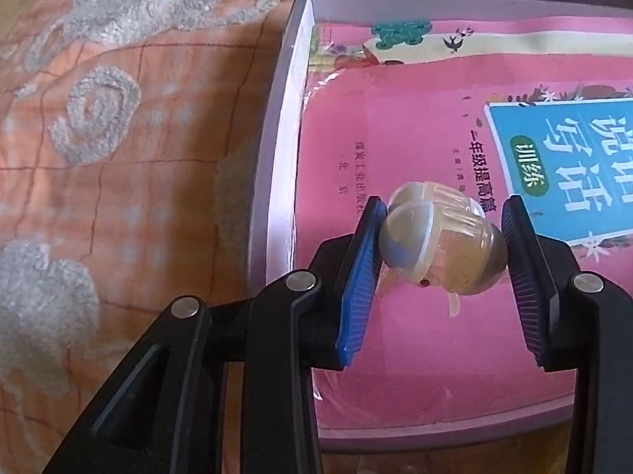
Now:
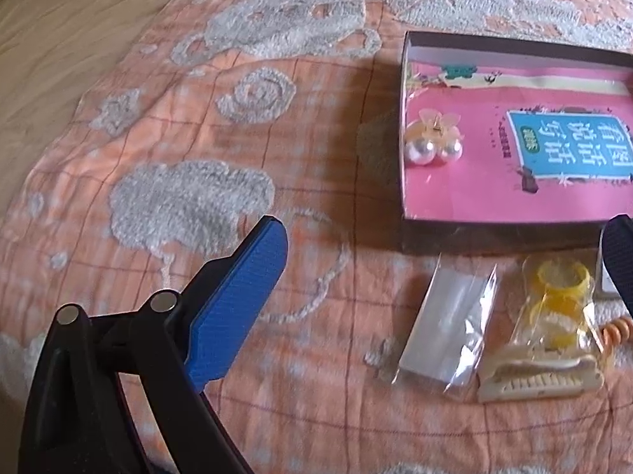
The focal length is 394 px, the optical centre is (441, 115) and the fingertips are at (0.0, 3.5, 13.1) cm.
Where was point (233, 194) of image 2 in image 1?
[54, 308]
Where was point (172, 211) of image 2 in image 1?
[2, 329]
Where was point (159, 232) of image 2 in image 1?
[1, 358]
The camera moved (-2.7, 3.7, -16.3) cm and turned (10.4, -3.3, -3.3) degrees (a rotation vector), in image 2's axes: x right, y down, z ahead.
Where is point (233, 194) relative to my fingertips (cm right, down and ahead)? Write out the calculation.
Match in image 1: (54, 308)
Lens distortion: too large to triangulate
Depth ≈ 25.1 cm
Right of the camera ≈ -15.0 cm
Down from the camera ≈ 5.7 cm
Offset = (right, down, depth) − fingertips = (-15.0, 5.7, 25.1) − (0.0, 3.5, 13.1) = (-15.0, 2.2, 12.0) cm
Between the fingers? no
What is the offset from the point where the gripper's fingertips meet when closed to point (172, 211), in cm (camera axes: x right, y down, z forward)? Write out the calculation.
Match in image 1: (2, 329)
Lens distortion: too large to triangulate
Depth ≈ 23.0 cm
Right of the camera ≈ -19.6 cm
Down from the camera ≈ 7.0 cm
Offset = (right, down, depth) − fingertips = (-19.6, 7.0, 23.0) − (0.0, 3.5, 13.1) = (-19.6, 3.5, 9.9) cm
Between the fingers? no
